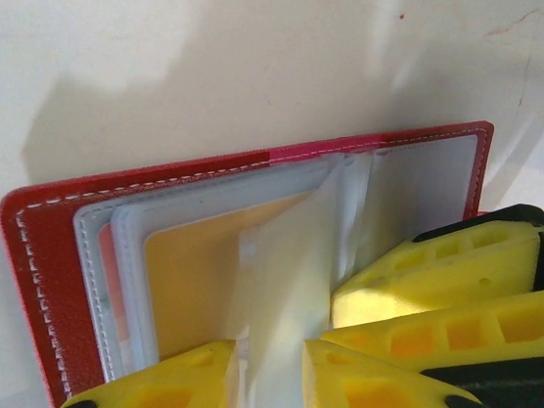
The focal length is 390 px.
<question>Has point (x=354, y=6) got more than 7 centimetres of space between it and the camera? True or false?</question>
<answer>True</answer>
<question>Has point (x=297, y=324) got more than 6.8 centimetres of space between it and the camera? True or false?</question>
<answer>True</answer>
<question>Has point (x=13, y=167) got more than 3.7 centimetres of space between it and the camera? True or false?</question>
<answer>True</answer>
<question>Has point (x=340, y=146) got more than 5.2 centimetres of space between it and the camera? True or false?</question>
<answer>True</answer>
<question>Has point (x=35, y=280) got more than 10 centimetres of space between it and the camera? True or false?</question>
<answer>False</answer>
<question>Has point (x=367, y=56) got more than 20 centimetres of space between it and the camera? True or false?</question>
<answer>False</answer>
